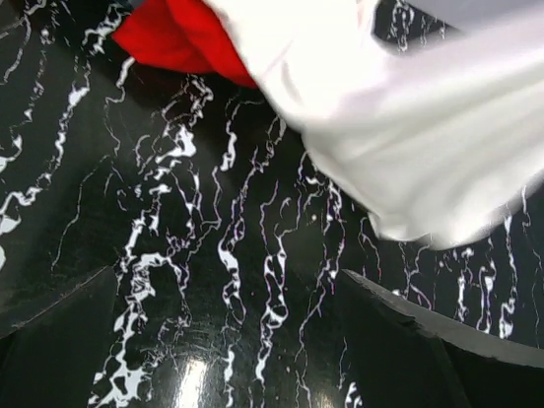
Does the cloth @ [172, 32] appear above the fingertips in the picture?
yes
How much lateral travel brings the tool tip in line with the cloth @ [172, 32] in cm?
left 6.2
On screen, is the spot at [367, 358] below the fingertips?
yes
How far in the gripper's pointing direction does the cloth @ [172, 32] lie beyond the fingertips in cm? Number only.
34.6
